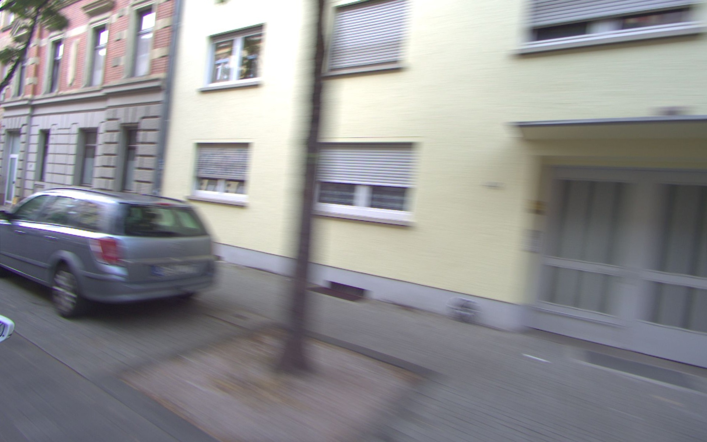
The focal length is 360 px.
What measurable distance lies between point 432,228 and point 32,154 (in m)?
17.7

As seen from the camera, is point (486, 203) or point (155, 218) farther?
point (486, 203)

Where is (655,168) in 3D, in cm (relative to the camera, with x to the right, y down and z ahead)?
(423, -85, 512)

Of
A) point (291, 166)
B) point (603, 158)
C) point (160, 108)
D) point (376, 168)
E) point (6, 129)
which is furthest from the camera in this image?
point (6, 129)

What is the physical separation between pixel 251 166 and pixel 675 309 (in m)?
8.25

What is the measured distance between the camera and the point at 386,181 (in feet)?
22.8

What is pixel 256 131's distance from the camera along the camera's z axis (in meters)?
8.63

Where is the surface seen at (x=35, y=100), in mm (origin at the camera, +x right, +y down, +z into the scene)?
(-13232, -5176, 15033)

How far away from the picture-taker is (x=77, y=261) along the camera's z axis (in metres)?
4.09

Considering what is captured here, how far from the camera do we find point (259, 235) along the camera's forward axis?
8486 millimetres

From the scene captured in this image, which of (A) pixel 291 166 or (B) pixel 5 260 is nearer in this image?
(B) pixel 5 260

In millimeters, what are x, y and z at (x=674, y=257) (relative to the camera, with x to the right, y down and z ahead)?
(4448, 358, 5061)

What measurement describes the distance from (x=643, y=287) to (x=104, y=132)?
14.8 meters

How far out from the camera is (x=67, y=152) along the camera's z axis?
1367 cm

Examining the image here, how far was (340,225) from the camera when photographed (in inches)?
289

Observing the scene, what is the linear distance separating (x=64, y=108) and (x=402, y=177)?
1436 cm

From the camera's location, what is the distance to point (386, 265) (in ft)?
22.3

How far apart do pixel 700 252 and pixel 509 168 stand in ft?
8.78

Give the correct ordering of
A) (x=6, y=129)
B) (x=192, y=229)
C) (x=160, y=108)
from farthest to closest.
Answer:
(x=6, y=129) → (x=160, y=108) → (x=192, y=229)

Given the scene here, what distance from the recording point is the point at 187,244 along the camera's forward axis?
15.3ft

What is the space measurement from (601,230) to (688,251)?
39.8 inches

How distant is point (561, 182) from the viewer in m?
5.77

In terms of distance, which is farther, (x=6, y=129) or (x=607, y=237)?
(x=6, y=129)
